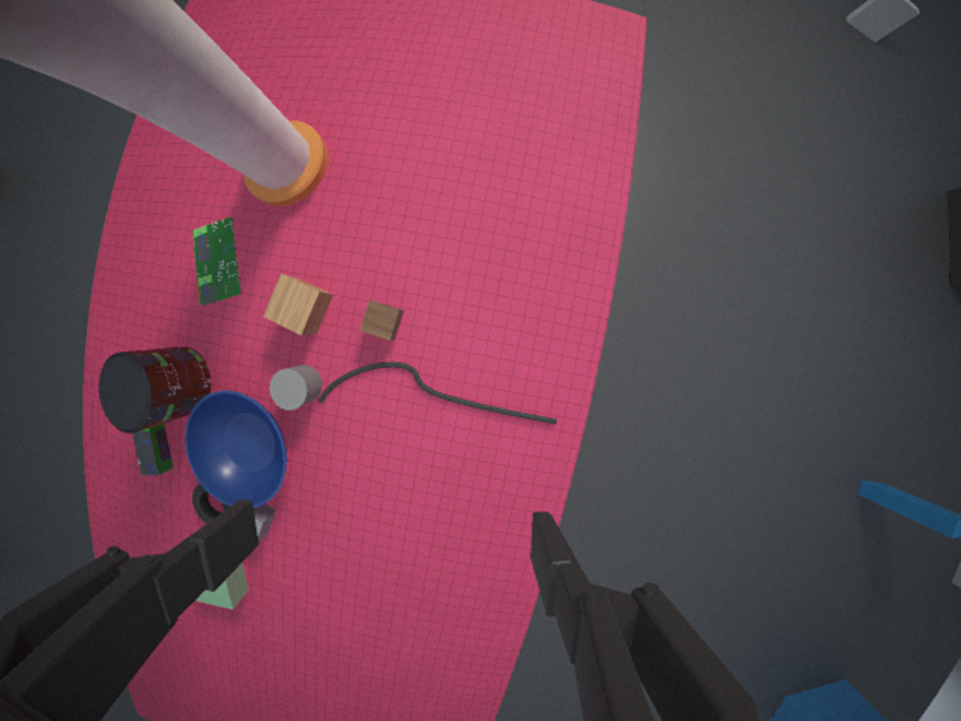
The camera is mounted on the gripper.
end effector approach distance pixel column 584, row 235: 10.3 inches
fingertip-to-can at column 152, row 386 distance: 11.6 inches
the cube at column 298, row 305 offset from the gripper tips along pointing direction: 8.7 inches
